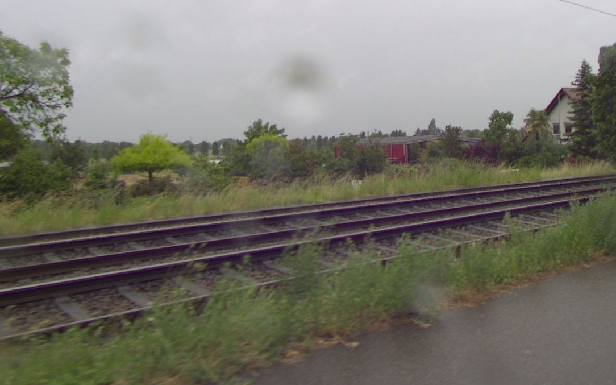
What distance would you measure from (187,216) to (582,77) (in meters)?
40.5

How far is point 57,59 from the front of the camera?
23727 millimetres

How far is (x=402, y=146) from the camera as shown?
230 feet

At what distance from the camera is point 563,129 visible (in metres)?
46.5

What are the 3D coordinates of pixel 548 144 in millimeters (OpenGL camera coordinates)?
(19155, 3714, -44124)

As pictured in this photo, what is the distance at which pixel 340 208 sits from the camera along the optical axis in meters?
12.9

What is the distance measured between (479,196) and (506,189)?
4.75ft

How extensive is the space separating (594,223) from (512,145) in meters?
43.3

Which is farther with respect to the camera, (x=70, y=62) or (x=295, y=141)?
(x=295, y=141)

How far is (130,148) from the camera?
2383cm

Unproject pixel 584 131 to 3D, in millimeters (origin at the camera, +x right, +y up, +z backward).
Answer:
(22063, 4683, -43960)

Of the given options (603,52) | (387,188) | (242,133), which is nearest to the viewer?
(387,188)

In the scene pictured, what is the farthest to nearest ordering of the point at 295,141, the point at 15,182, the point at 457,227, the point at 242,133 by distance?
the point at 242,133
the point at 295,141
the point at 15,182
the point at 457,227

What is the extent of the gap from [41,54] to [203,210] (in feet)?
46.5

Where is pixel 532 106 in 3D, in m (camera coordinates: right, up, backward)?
(18.47, 6.79, -45.19)

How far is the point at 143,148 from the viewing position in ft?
75.6

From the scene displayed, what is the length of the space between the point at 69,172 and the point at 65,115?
412 cm

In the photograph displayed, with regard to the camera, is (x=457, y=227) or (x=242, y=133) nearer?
(x=457, y=227)

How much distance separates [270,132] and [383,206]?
2810 centimetres

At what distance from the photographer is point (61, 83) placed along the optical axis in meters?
24.6

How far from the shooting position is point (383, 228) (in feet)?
33.9

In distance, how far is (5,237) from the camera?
31.5ft

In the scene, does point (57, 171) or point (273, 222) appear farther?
point (57, 171)
